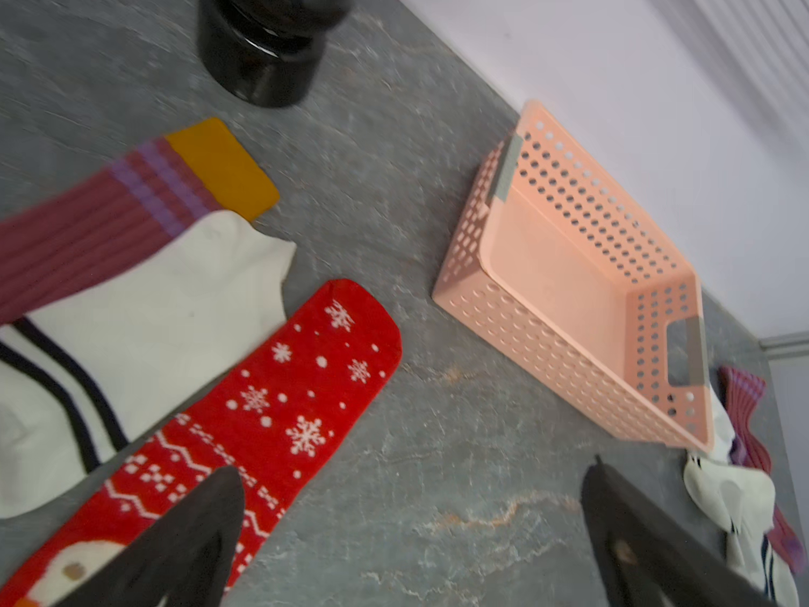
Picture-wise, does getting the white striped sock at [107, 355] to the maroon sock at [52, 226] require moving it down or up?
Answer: up
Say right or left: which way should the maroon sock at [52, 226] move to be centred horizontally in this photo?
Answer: right
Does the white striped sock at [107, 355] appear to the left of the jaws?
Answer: yep
